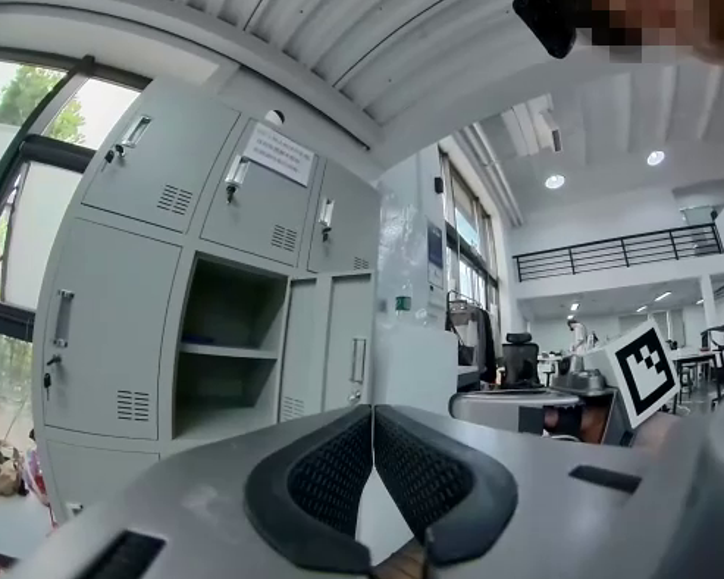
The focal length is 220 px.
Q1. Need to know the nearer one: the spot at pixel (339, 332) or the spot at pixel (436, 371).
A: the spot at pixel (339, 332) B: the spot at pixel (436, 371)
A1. A

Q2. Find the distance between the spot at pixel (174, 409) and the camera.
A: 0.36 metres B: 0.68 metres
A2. A

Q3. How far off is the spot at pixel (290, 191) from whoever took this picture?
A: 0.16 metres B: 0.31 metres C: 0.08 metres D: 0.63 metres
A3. D

